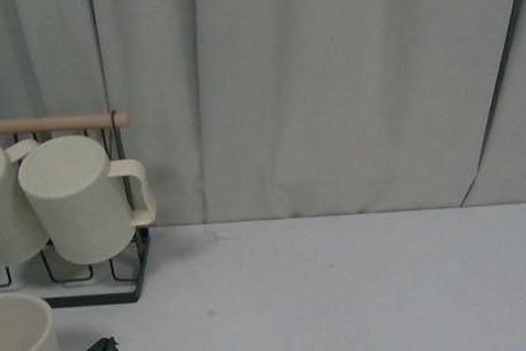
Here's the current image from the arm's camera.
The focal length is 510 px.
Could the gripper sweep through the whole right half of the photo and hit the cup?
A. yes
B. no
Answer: B
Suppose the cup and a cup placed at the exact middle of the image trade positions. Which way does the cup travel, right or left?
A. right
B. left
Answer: A
